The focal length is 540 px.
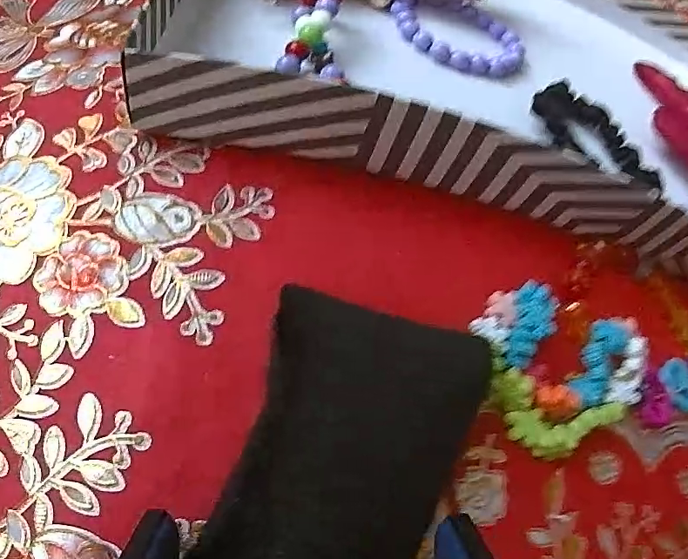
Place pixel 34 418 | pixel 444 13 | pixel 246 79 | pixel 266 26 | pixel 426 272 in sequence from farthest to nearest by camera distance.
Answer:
pixel 444 13 > pixel 266 26 > pixel 426 272 > pixel 246 79 > pixel 34 418

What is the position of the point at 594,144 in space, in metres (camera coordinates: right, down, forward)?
(0.116, -0.068, 0.228)

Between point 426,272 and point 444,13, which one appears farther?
point 444,13

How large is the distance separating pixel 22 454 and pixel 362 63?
0.192 metres

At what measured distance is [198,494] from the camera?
0.123 metres

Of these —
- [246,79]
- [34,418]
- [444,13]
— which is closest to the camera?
[34,418]

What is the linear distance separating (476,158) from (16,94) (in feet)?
0.572

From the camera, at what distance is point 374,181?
0.185 m

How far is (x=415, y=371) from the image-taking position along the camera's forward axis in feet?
0.414

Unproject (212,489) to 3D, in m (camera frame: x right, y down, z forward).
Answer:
(-0.033, 0.052, 0.124)

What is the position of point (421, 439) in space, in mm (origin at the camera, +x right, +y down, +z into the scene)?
(18, 36, 118)

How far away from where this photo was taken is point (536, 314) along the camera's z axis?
159 mm

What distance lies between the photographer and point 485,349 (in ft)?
0.439

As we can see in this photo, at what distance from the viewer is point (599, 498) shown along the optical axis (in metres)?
0.147

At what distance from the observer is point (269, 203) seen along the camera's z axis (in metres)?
0.171

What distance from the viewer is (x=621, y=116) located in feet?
0.827

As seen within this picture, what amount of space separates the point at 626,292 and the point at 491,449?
91 millimetres

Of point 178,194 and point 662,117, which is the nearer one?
point 178,194

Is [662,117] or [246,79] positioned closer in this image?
[246,79]

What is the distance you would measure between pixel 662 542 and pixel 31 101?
28.0 cm

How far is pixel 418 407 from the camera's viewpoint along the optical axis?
0.121 meters

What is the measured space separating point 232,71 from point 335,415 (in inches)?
4.01

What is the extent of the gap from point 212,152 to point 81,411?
9.6 cm
